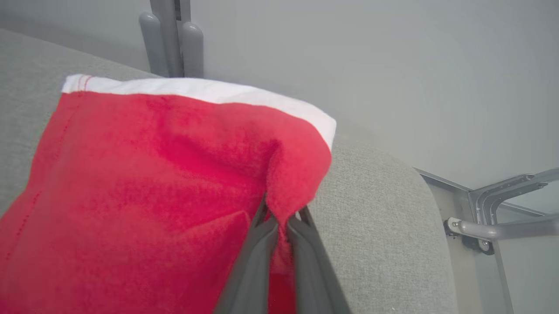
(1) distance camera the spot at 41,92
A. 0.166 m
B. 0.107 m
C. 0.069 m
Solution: A. 0.166 m
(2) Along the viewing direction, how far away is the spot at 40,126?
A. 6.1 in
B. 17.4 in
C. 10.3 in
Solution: A. 6.1 in
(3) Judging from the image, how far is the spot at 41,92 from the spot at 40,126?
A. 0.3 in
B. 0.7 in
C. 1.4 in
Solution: C. 1.4 in
